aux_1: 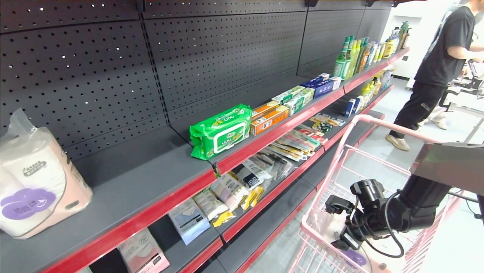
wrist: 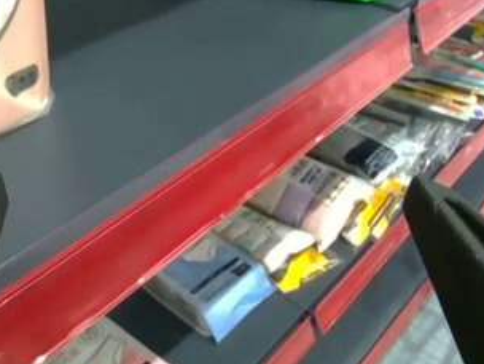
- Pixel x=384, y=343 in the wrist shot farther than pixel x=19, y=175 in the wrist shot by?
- Approx. 0.939 m.
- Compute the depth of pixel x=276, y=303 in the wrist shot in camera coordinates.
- Approx. 0.749 m.
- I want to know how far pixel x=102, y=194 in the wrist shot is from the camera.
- Approx. 0.264 m.
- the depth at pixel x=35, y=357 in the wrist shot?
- Approx. 0.232 m.
